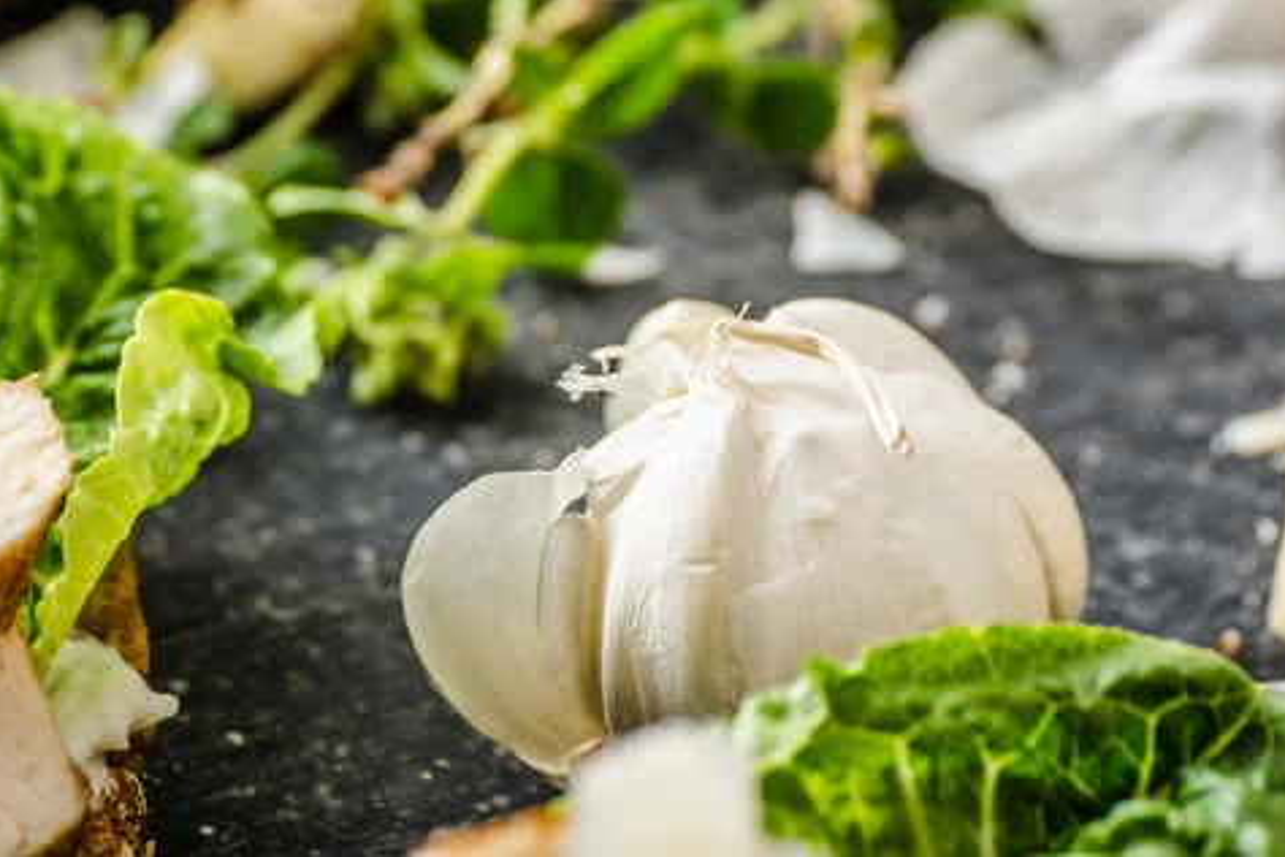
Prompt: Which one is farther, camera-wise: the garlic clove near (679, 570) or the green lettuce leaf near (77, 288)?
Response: green lettuce leaf

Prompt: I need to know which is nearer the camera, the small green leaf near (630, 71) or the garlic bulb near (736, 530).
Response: garlic bulb

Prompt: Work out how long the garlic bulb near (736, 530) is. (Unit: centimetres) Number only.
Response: 5.6

